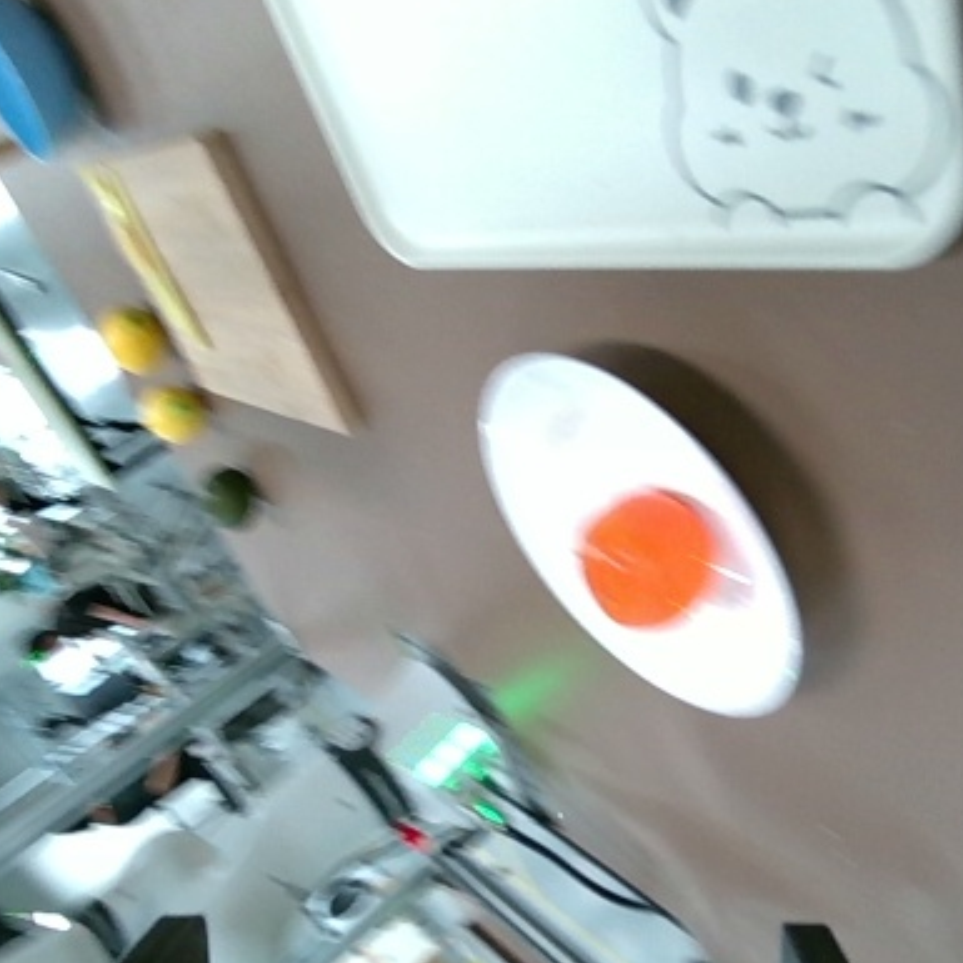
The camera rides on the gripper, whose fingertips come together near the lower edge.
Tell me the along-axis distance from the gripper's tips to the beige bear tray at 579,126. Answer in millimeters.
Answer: 266 mm.
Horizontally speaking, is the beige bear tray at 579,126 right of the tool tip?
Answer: Yes.
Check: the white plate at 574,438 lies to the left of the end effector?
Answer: No.
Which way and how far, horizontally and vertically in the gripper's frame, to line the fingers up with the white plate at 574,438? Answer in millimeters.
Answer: 18 mm to the right, then 100 mm up.
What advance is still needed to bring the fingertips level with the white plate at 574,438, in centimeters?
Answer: 38.5 cm.
